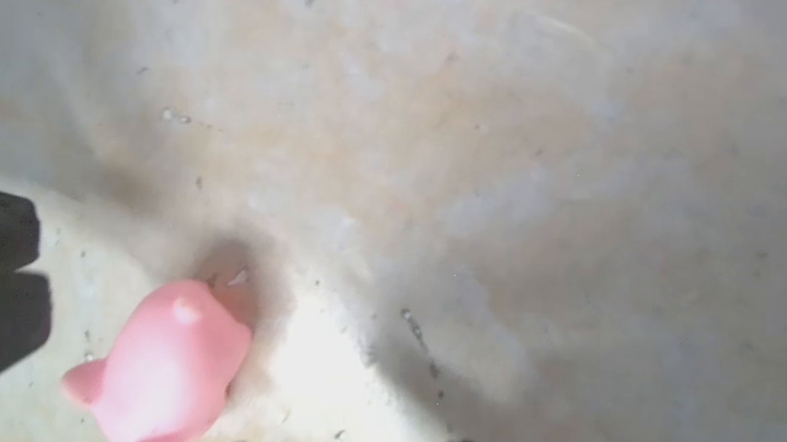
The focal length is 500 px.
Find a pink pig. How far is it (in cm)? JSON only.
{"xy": [155, 390], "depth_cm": 11.3}
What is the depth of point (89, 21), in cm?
14.9
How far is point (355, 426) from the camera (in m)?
0.123
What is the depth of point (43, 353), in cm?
16.7
